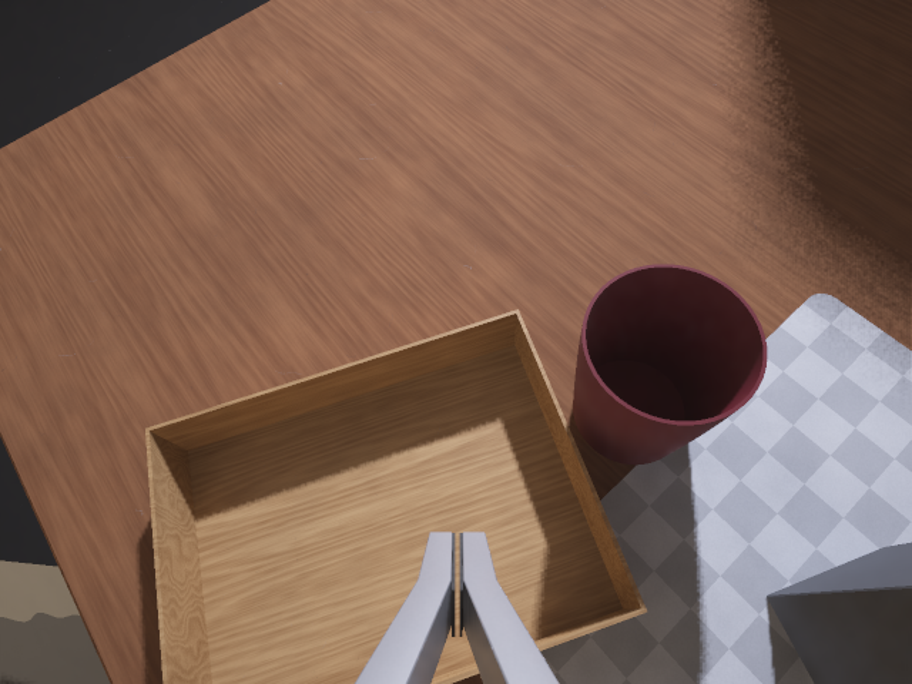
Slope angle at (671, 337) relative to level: 86°
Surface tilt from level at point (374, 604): 0°
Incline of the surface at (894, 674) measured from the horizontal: 90°
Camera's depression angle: 64°
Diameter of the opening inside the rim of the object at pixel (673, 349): 0.059 metres
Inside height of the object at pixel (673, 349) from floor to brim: 0.074 metres
